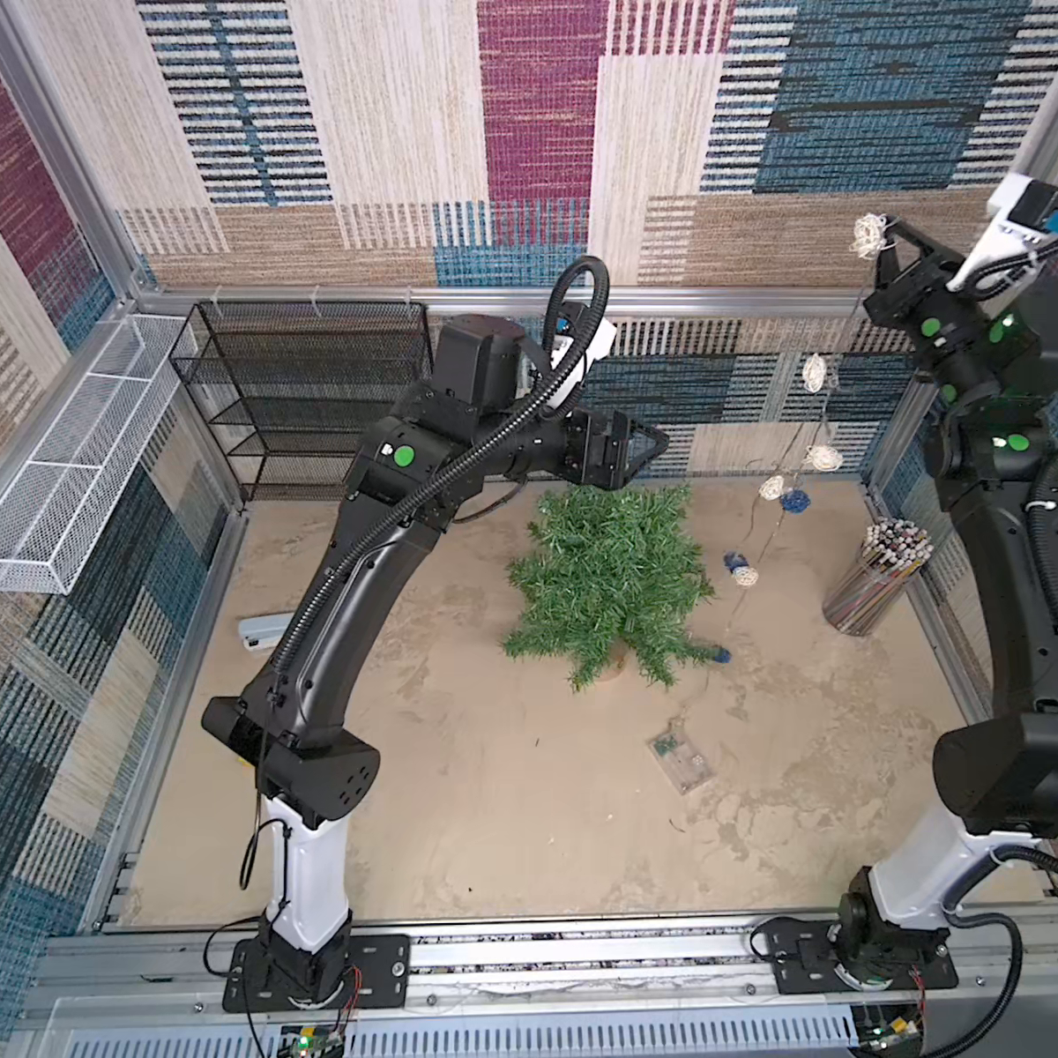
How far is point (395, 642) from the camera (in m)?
1.028
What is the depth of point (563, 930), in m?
0.785
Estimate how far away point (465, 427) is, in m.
0.502
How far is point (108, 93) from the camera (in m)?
0.769
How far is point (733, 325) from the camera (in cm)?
103.6
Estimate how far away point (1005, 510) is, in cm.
50.9
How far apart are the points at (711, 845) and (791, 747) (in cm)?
17.7
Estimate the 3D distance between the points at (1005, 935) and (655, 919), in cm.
36.5
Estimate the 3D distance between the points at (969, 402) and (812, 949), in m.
0.609
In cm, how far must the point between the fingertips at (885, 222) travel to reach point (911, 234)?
3.8
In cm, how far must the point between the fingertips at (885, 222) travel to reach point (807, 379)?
15.4
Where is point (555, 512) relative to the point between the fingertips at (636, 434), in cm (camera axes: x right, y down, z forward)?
-7.4, 7.0, 12.5
